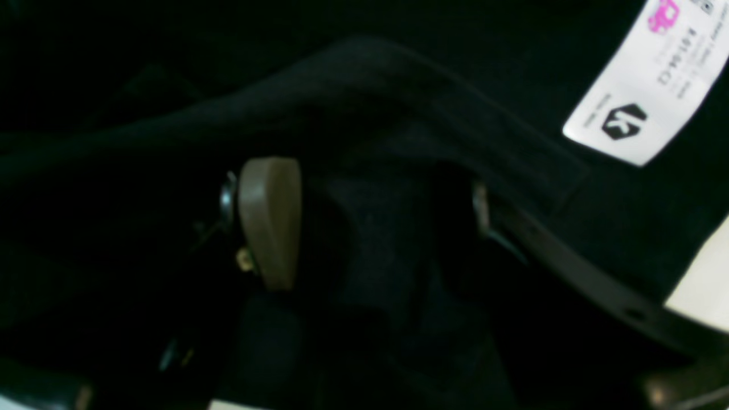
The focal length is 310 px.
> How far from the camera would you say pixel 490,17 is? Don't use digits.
one hundred fourteen millimetres
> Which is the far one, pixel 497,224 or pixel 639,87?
pixel 639,87
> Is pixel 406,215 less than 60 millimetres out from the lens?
nope
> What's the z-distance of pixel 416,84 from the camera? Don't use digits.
ninety-six millimetres
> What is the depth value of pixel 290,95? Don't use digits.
ninety-three millimetres
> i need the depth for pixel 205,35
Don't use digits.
ninety-eight millimetres
